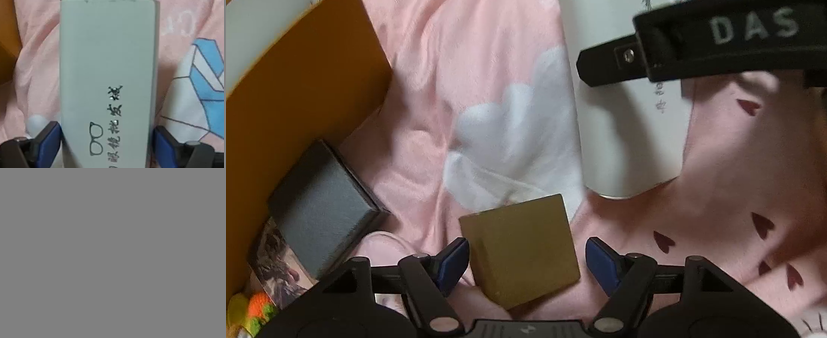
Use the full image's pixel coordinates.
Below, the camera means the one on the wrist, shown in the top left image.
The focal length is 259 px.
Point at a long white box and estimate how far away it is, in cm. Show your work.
Pixel: (108, 78)
Edge pixels: (59, 94), (155, 97)
Span in the image = √((155 - 59)² + (97 - 94)²) = 96 px
Physical span ≈ 4.7 cm
Distance = focal length × physical span / span in the image = 259 × 4.7 / 96 = 12.7 cm
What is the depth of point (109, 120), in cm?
12.2
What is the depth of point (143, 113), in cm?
11.8
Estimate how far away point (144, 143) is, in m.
0.119
